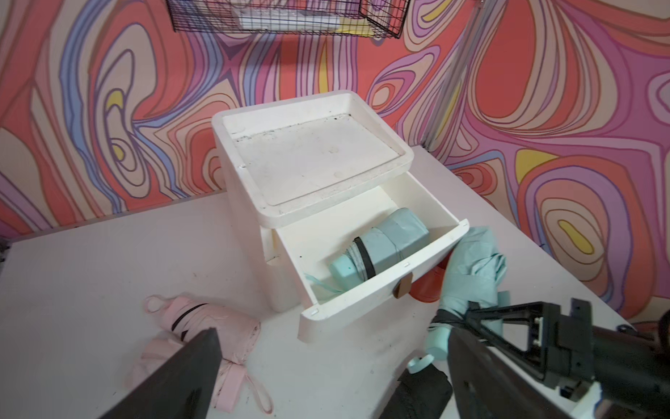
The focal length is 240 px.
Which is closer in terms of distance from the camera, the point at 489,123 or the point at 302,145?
the point at 302,145

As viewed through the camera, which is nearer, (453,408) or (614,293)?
(453,408)

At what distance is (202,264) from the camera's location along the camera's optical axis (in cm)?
49.8

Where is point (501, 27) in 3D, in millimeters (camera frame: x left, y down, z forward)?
(-455, -467, 664)

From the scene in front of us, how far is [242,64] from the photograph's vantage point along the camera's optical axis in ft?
1.698

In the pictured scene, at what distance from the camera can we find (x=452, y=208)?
2.334ft

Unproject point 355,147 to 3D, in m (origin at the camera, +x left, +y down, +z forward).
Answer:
(-0.035, -0.098, 0.411)

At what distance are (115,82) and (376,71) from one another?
593 millimetres

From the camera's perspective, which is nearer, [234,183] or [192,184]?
[234,183]

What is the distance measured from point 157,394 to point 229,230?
0.536 metres

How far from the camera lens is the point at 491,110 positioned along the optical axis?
740 millimetres

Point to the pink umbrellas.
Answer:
(207,324)

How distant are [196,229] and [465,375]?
59.2cm

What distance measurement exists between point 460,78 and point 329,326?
858 millimetres

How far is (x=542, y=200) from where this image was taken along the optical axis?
67.6 cm

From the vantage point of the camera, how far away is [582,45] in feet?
1.759

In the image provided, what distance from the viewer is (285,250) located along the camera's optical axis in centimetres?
28.2

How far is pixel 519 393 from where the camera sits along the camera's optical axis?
0.212ft
